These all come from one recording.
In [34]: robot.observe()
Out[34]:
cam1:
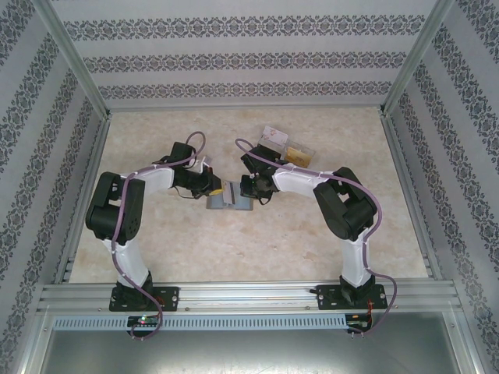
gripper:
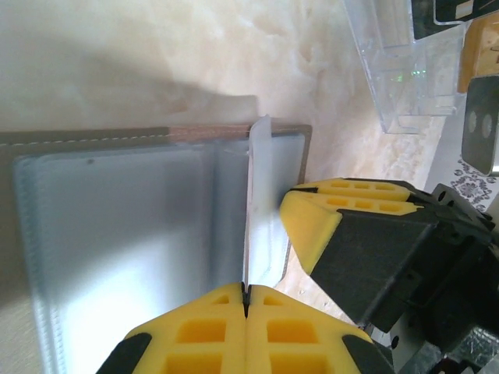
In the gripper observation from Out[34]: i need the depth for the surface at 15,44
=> 0.069 m
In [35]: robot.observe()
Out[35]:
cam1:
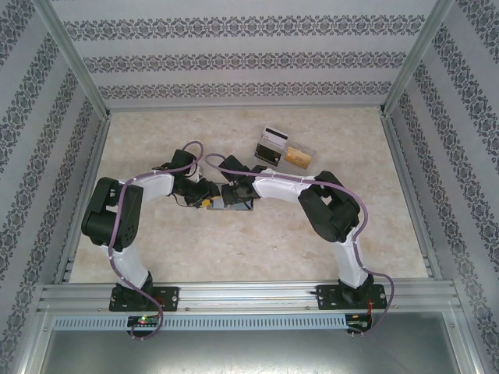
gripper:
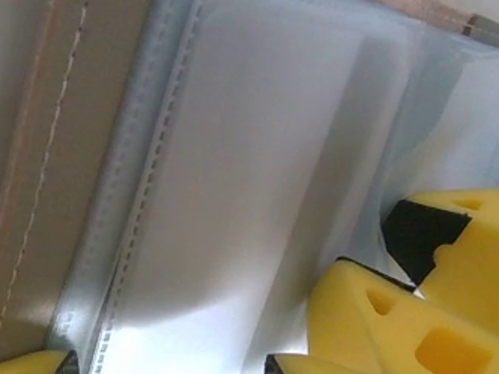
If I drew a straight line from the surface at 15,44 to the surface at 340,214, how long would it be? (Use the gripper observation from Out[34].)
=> 0.122 m
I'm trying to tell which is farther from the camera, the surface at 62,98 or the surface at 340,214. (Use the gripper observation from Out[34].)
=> the surface at 340,214
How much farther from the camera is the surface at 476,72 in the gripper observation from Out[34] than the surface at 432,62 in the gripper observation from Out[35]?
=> 0.120 m
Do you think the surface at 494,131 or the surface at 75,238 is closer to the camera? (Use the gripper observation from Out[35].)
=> the surface at 75,238
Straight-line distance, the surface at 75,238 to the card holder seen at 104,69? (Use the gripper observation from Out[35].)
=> 0.024 m
